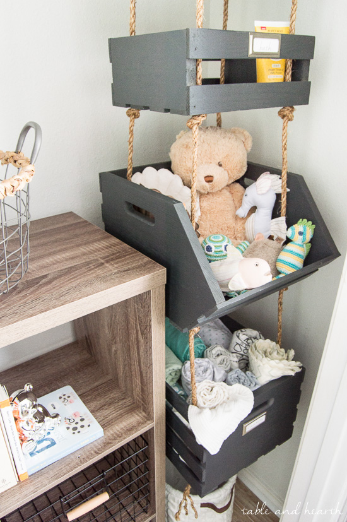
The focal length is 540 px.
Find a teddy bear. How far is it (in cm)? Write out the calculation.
Location: (215, 177)
Edge pixels: (206, 127), (233, 243)
Span in pixels = sqrt((233 - 206)^2 + (243 - 127)^2) = 119 px
Real span: about 27.2 cm
Distance = focal length * real span / span in pixels = 540 * 27.2 / 119 = 123.4 cm
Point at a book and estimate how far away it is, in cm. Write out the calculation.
Location: (67, 429)
Edge pixels: (31, 474), (80, 399)
Span in pixels = sqrt((80 - 31)^2 + (474 - 399)^2) = 90 px
Real span: about 18.1 cm
Distance = focal length * real span / span in pixels = 540 * 18.1 / 90 = 108.6 cm
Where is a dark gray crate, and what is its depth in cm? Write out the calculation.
Location: (187, 248)
Edge pixels: (105, 229), (332, 259)
Span in pixels = sqrt((332 - 105)^2 + (259 - 229)^2) = 229 px
Real span: about 44.0 cm
Distance = focal length * real span / span in pixels = 540 * 44.0 / 229 = 103.8 cm
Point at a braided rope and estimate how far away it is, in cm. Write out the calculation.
Location: (130, 141)
Edge pixels: (129, 179), (133, 108)
Span in pixels = sqrt((133 - 129)^2 + (179 - 108)^2) = 71 px
Real span: about 14.4 cm
Distance = focal length * real span / span in pixels = 540 * 14.4 / 71 = 109.5 cm
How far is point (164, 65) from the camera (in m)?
0.952
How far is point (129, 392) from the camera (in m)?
1.195
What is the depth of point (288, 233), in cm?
119.3
